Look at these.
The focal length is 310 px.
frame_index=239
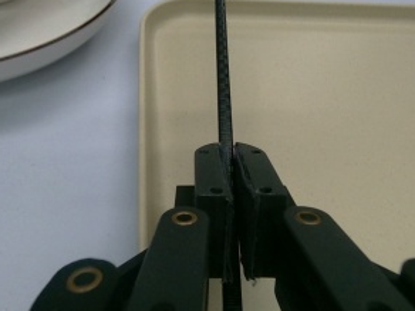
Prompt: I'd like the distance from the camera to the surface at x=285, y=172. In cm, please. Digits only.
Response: 14.0

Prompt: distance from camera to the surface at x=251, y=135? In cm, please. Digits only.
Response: 15.1

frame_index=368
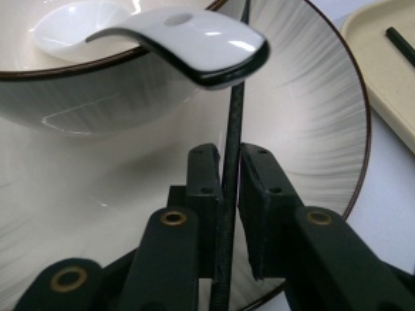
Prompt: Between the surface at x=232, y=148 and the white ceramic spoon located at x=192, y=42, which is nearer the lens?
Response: white ceramic spoon located at x=192, y=42

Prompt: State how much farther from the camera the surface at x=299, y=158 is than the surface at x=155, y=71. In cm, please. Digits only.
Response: 5.2

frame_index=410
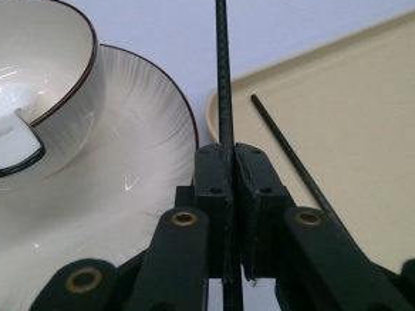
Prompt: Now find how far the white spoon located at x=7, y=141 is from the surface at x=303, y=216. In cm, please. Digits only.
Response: 9.7

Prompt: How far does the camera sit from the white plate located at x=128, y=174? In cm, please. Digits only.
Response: 18.4

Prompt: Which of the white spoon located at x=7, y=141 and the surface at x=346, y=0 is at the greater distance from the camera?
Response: surface at x=346, y=0

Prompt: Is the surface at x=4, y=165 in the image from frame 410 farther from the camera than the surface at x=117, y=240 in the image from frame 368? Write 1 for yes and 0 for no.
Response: 0

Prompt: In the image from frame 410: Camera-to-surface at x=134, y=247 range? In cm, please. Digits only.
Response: 15.7

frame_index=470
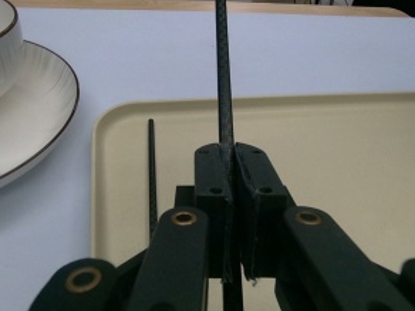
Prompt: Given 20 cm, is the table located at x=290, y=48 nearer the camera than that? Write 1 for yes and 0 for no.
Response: 0

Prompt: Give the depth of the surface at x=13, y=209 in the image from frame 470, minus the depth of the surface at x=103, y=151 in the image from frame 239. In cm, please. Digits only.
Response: 4.7

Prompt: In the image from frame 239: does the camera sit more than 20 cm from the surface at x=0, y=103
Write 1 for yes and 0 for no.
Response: 0

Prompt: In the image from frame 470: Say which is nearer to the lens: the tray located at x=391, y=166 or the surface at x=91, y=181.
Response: surface at x=91, y=181

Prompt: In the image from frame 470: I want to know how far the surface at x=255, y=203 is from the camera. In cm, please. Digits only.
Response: 7.0

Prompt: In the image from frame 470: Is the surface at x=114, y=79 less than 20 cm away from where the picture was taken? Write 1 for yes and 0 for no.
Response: 0

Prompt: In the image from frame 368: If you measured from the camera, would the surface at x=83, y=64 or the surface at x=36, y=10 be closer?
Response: surface at x=83, y=64

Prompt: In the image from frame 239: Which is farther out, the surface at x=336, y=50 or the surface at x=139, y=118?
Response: surface at x=336, y=50

